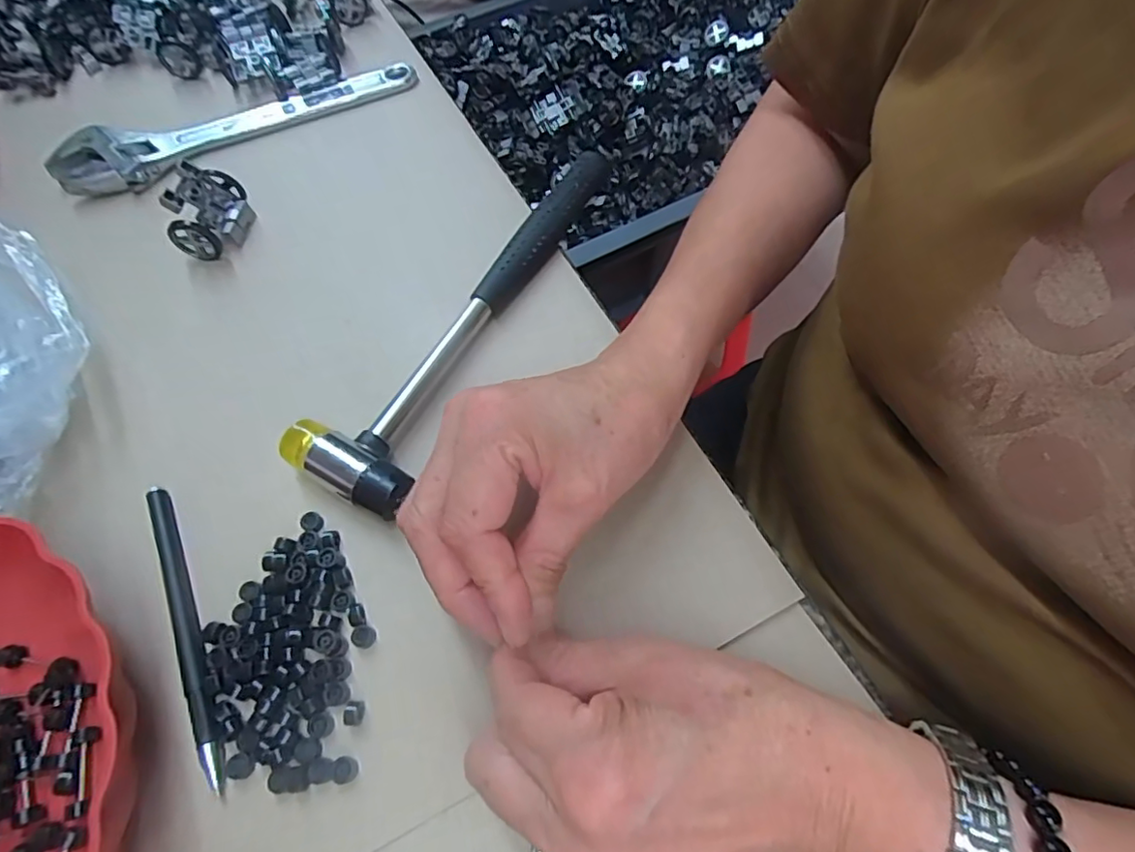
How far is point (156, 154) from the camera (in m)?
0.40
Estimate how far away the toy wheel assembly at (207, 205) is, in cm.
34.8
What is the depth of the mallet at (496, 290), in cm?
31.5
